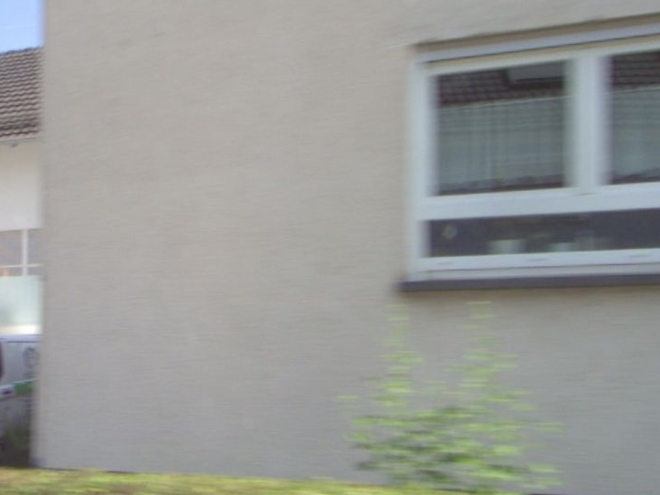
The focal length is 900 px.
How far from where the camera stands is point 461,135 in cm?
547

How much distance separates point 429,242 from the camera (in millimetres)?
5359

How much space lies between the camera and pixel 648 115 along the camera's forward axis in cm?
535

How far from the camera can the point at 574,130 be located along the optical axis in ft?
17.6

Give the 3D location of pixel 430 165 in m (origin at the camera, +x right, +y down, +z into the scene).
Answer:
(0.52, -0.42, 5.40)

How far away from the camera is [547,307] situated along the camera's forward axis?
5115 millimetres

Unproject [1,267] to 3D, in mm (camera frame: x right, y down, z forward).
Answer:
(-6735, 301, 17722)

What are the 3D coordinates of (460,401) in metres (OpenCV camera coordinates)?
(0.55, 0.65, 4.11)

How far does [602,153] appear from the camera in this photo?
529 cm

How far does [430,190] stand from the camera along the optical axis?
5.39 m

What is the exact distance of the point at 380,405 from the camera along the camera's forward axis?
5171 mm

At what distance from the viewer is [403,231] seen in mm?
5273
